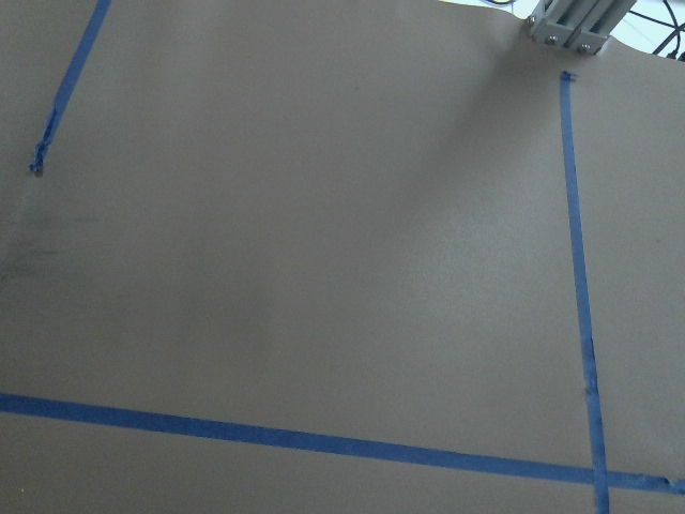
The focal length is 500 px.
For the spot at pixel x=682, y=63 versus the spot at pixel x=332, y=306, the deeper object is the spot at pixel x=682, y=63.
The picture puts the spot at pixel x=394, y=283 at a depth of 34.8 centimeters.
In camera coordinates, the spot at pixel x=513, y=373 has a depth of 33.7 centimeters.
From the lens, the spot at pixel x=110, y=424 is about 28.5 centimeters away.
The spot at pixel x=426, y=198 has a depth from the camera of 37.9 centimeters.
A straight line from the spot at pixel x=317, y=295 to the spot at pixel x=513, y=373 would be 14.3 centimeters long.
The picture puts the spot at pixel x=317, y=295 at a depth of 33.5 centimeters.
